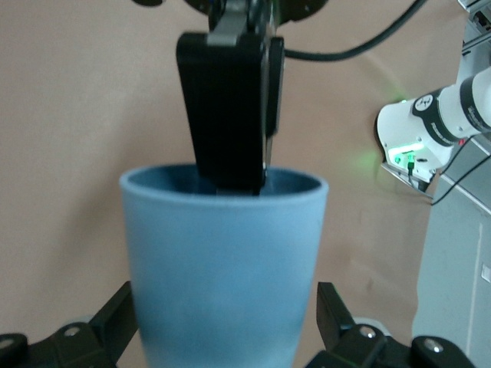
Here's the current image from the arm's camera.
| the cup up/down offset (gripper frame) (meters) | up: 0.039 |
